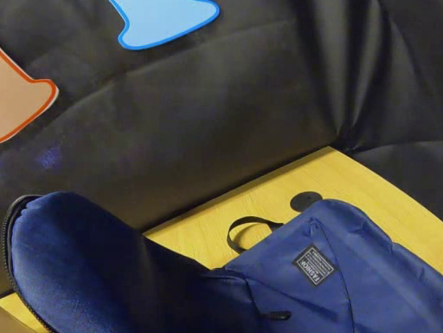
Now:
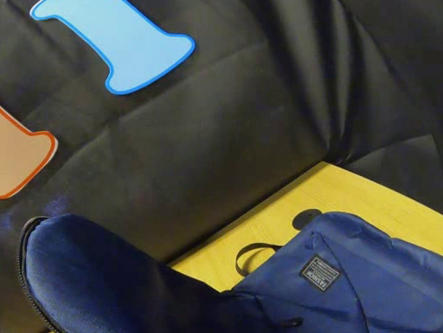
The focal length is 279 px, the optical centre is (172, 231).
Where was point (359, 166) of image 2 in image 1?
[366, 158]
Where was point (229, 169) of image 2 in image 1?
[233, 139]
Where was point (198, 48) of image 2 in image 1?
[222, 16]
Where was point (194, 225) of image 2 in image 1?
[187, 191]
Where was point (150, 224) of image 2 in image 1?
[143, 185]
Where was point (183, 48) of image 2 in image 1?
[207, 13]
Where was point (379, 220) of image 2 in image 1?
[380, 217]
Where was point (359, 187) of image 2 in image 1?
[363, 179]
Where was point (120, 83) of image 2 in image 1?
[134, 39]
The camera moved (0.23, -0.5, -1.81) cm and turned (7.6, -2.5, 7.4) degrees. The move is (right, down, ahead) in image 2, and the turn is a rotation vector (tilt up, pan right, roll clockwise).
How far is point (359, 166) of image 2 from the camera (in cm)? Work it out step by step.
Same point in image 1: (366, 158)
Lens distortion: too large to triangulate
Estimated depth ≈ 50.6 cm
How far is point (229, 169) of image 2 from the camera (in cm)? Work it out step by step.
Same point in image 1: (233, 139)
Lens distortion: too large to triangulate
Estimated depth ≈ 48.2 cm
